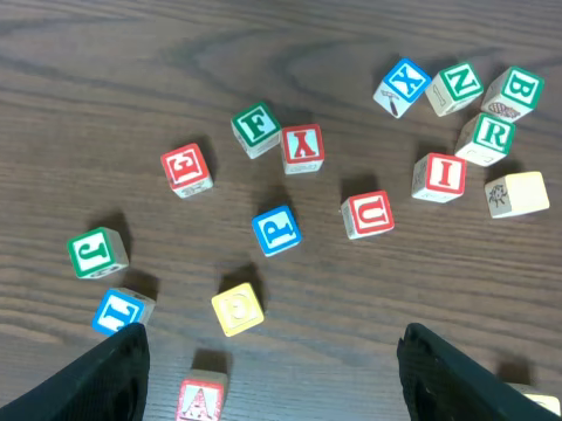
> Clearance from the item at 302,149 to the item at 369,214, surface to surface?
34 millimeters
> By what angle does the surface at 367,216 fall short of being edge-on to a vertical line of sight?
89°
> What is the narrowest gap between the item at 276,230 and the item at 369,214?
39 millimeters
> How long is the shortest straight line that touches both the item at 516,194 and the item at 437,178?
27 millimeters
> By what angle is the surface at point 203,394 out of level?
1°
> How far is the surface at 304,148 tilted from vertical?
90°
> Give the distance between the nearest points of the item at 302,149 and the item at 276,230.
33 millimeters
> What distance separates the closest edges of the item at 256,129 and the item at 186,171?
31 millimeters
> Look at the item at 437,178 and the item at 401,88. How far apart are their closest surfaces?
43 millimeters
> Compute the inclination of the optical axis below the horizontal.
79°
